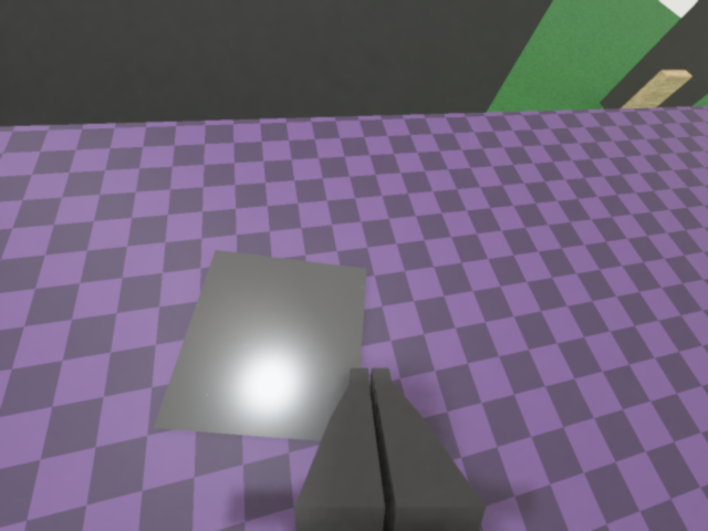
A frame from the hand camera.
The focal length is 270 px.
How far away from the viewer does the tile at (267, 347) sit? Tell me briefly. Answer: I'd estimate 0.138 m.
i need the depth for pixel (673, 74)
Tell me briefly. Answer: I'd estimate 1.408 m.
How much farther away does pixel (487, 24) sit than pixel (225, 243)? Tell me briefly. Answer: It's 0.327 m farther away.
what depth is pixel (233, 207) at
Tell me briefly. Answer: Roughly 0.175 m.
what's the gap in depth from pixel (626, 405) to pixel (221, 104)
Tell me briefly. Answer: Close to 0.374 m.
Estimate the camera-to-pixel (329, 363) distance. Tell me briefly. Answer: Estimated at 0.138 m.
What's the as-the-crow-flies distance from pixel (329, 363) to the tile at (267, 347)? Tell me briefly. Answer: Roughly 0.033 m in a straight line.
